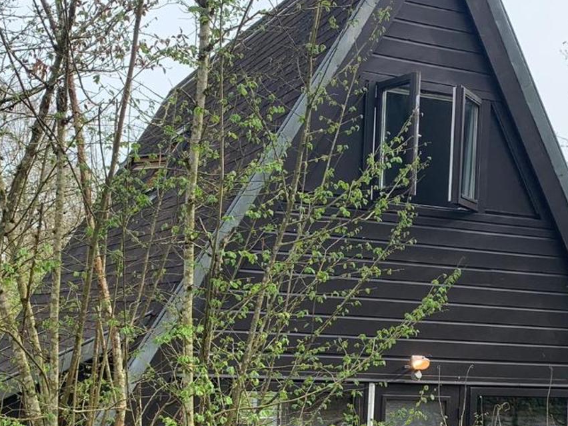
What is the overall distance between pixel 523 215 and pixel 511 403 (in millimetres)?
1613

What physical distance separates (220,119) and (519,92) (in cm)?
404

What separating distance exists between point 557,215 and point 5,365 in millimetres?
4589

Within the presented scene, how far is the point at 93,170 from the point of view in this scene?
3688 mm

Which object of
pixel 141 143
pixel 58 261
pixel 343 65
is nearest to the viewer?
pixel 58 261

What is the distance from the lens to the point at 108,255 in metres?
3.82

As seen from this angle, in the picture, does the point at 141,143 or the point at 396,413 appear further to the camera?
the point at 396,413

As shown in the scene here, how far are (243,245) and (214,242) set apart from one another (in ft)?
4.21

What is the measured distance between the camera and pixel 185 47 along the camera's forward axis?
376 centimetres

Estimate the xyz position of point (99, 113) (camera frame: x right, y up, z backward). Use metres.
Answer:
(-0.75, 0.40, -3.66)

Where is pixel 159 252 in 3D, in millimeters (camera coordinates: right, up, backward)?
(-709, -235, -4953)

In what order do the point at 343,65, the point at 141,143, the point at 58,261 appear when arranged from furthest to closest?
the point at 343,65
the point at 141,143
the point at 58,261

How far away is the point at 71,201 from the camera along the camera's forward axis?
13.0 ft

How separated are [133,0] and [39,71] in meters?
0.49

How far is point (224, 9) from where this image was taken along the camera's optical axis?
12.8ft

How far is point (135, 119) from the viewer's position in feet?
12.2

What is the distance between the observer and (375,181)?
683 centimetres

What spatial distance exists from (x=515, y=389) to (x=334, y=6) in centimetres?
349

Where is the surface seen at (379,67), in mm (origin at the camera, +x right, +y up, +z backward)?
(760, 1131, -6814)

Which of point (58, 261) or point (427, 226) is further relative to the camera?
point (427, 226)

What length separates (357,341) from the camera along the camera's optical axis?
6353 mm

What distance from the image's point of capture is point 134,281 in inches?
173

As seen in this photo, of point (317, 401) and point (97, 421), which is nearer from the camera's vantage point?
point (97, 421)
